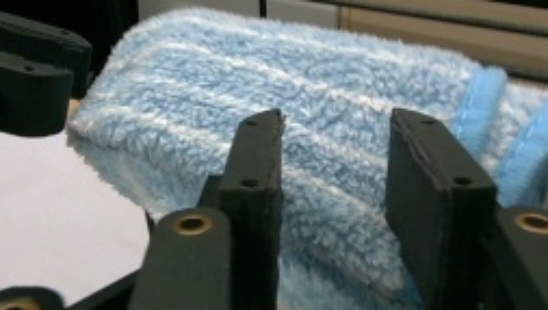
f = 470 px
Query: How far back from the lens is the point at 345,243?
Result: approximately 108 mm
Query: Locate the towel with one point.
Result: 293,105
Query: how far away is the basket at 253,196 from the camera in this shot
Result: not found
